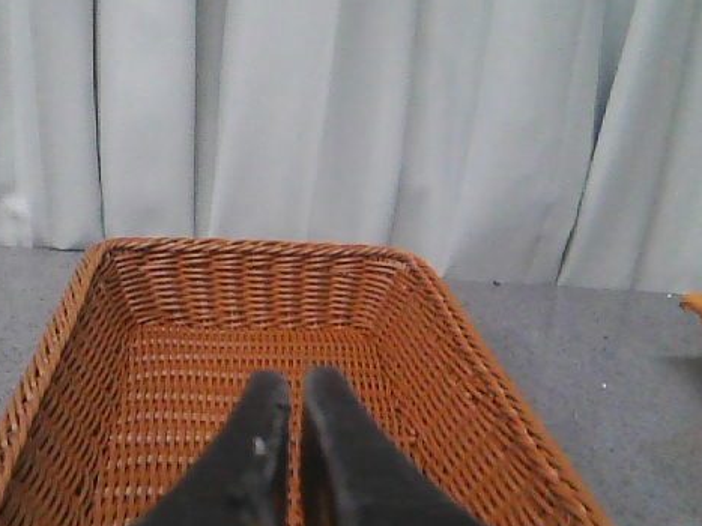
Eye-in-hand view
The brown basket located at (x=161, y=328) - right of the hand or not? Yes or no? -> no
Forward gap along the gripper's axis between gripper tips and the brown basket? Roughly is fine. Tell me briefly. -> Still 15 inches.
